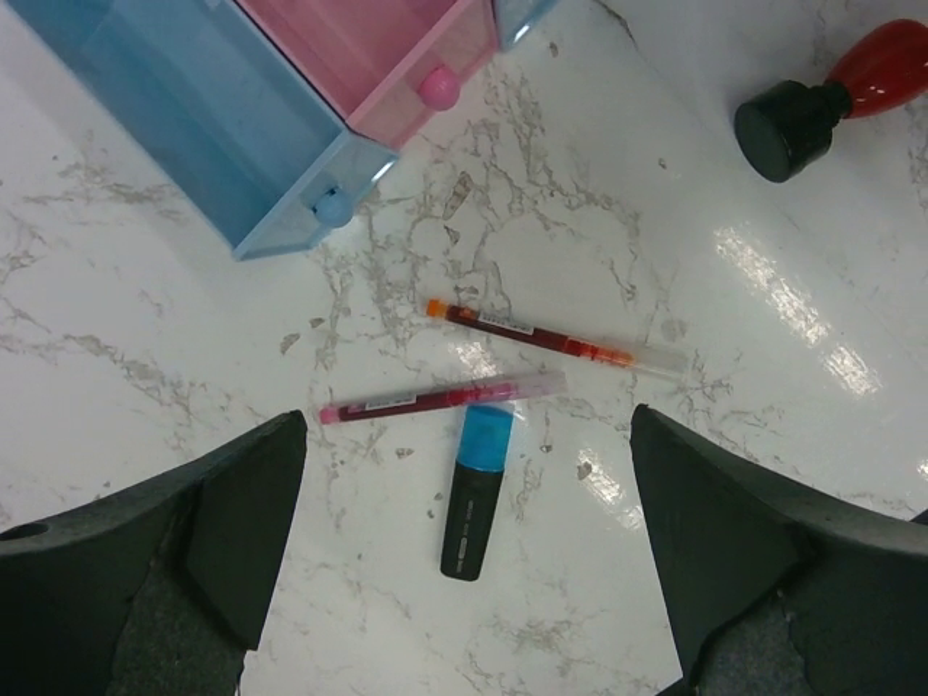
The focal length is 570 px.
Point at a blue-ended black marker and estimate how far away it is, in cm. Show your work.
Pixel: (487, 424)
Edge pixels: (452, 487), (498, 495)
Size in pixels = sqrt((498 - 452)**2 + (495 - 487)**2) = 47 px
Physical size ~ 2.6 cm
Depth = focal length * physical size / size in pixels = 570 * 2.6 / 47 = 31.5 cm
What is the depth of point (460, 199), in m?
0.30
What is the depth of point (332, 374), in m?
0.33
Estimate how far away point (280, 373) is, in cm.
33.2
